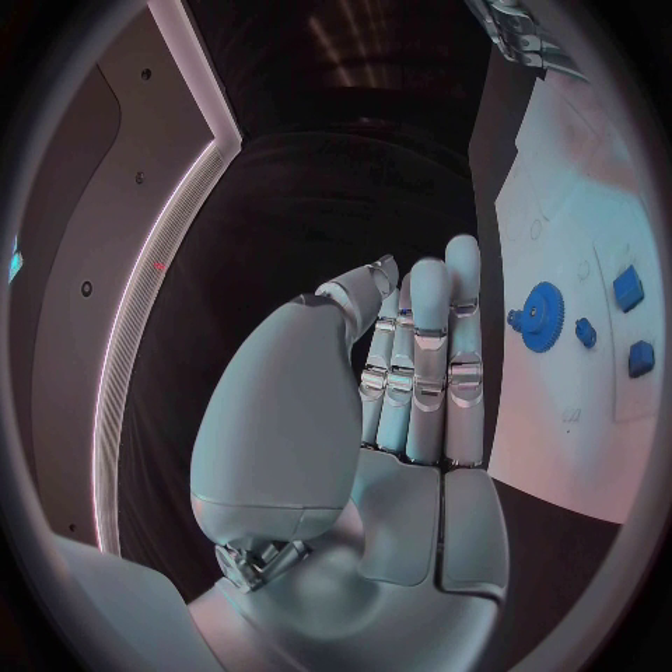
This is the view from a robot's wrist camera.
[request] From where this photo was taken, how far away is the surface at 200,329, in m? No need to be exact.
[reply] ~0.74 metres
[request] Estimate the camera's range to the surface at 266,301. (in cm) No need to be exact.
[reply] ~71 centimetres
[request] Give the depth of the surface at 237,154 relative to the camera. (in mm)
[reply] ~1046 millimetres
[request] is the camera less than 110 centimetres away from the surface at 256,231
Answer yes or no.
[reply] yes
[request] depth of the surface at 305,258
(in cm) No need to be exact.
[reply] ~73 centimetres
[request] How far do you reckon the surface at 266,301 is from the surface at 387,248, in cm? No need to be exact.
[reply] ~50 centimetres
